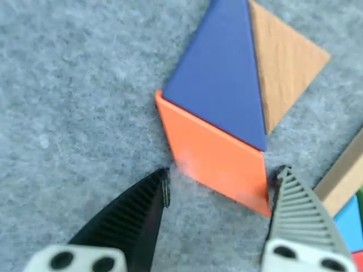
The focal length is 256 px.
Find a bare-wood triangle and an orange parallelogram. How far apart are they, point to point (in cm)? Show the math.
Bare-wood triangle: pixel (283, 63), depth ≈ 8.6 cm
Orange parallelogram: pixel (213, 161), depth ≈ 10.5 cm
Offset in the image plane ≈ 4.1 cm
Depth offset = 10.5 − 8.6 = 1.9 cm
Total distance = √(offset in the image plane² + depth offset²) = √(4.1² + 1.9²) = 4.5 cm
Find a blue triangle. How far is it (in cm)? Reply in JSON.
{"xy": [221, 85], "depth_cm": 9.0}
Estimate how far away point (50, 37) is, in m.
0.09
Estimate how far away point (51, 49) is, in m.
0.09
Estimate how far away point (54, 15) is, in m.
0.09
